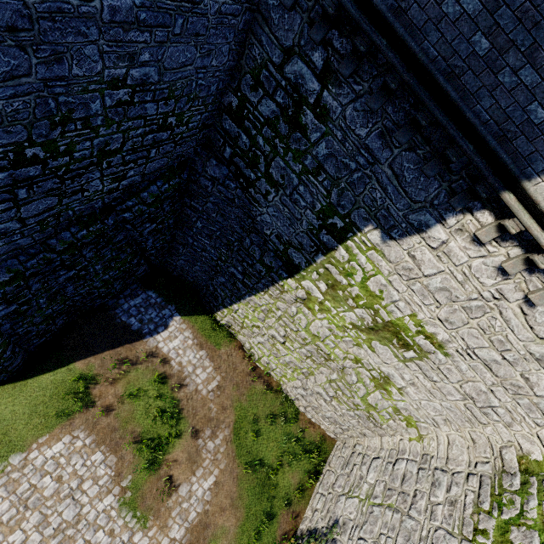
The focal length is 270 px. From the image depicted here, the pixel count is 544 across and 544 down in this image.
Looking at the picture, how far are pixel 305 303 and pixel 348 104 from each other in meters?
7.53

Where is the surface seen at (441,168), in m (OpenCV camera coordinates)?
(3.85, -2.34, 6.17)

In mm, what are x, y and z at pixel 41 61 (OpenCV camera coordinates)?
(-3702, -3375, 4363)

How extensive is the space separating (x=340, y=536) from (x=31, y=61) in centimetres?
1705

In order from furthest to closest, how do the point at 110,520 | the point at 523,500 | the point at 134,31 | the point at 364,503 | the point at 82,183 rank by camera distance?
the point at 364,503
the point at 110,520
the point at 523,500
the point at 82,183
the point at 134,31

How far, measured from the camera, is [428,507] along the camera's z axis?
32.0ft

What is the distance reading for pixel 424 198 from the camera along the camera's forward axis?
682 cm

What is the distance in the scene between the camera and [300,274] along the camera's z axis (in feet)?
36.0

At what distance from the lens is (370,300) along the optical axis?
9.62 meters

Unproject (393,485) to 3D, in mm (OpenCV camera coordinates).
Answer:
(5052, 8854, 11266)

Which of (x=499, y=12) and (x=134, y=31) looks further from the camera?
(x=134, y=31)

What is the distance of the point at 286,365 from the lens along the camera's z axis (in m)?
14.2

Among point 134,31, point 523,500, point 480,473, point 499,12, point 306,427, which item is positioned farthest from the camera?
point 306,427

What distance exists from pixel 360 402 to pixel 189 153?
12.9 metres

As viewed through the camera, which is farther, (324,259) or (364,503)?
(364,503)

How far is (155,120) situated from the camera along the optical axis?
286 inches

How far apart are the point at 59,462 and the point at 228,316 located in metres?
8.45

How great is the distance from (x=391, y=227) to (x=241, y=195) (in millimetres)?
5527

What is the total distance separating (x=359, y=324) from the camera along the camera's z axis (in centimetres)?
1059

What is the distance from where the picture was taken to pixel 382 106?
6.29 m

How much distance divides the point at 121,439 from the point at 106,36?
520 inches

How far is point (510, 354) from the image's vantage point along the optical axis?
25.4ft

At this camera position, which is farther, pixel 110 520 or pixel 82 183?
pixel 110 520
